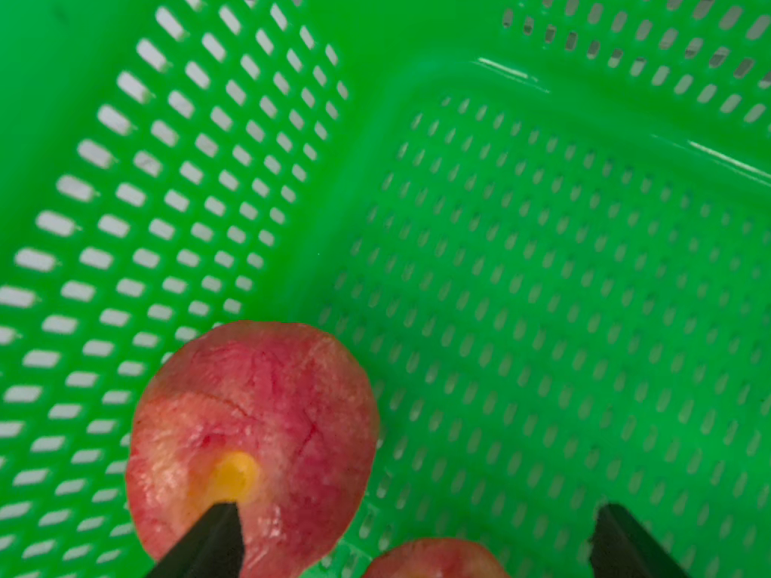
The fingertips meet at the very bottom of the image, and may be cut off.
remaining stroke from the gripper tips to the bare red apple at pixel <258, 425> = 1.9 cm
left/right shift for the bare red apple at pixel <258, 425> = Left by 3.4 cm
